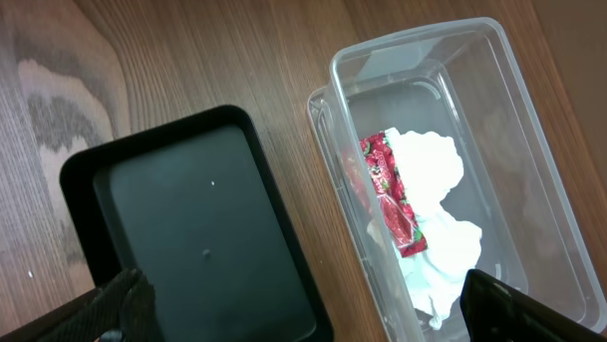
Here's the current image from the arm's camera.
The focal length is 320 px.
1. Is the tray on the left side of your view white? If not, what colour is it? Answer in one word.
Black
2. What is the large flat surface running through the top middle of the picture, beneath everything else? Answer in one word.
Table
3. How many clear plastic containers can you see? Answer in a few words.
Just one
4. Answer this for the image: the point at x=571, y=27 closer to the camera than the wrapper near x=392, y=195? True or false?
false
